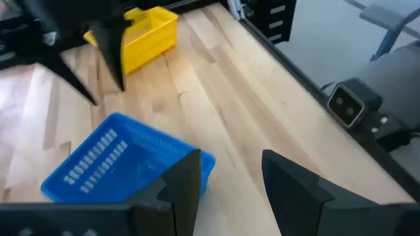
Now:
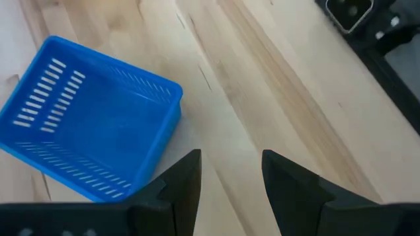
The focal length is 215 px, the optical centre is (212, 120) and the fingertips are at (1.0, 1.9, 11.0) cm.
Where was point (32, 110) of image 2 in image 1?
[80, 169]
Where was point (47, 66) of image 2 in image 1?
[105, 134]
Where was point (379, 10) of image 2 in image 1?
[369, 111]
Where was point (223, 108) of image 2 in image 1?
[246, 183]
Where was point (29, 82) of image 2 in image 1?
[88, 145]
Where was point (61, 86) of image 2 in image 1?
[108, 152]
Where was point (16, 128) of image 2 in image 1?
[63, 184]
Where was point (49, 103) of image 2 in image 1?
[94, 165]
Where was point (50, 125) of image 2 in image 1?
[88, 185]
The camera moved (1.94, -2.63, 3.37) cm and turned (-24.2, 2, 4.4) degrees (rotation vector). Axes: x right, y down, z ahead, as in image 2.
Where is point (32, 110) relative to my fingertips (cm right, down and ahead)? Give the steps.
Same point in image 1: (80, 169)
Lens distortion: small
With the camera's turn undone = (80, 169) rotated by (24.2, -2, -4.4) degrees = (72, 87)
Shift in x = 72 - 32 = 40 px
Pixels from centre = 72 - 212 = -140 px
Depth = (focal length * move right - pixels from centre * move ahead) / shift = (215 * 1.94 - (-140) * 3.37) / 40 = (417.1 - (-471.8)) / 40 = 888.9 / 40 = 22.2 cm
Right of the camera ~ -19.0 cm
Down from the camera ~ -1.1 cm
Offset = (right, down, depth) - fingertips = (-19.0, -1.1, 22.2) - (1.0, 1.9, 11.0) = (-20.0, -3.0, 11.2) cm
Between the fingers? no
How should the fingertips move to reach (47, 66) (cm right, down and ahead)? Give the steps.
Same point in image 1: (105, 134)
Lens distortion: small
With the camera's turn undone = (105, 134) rotated by (24.2, -2, -4.4) degrees = (87, 49)
Shift in x = 87 - 47 = 40 px
Pixels from centre = 87 - 212 = -125 px
Depth = (focal length * move right - pixels from centre * move ahead) / shift = (215 * 1.94 - (-125) * 3.37) / 40 = (417.1 - (-421.25)) / 40 = 838.35 / 40 = 21.0 cm
Right of the camera ~ -16.4 cm
Down from the camera ~ -5.4 cm
Offset = (right, down, depth) - fingertips = (-16.4, -5.4, 21.0) - (1.0, 1.9, 11.0) = (-17.4, -7.3, 10.0) cm
Between the fingers? no
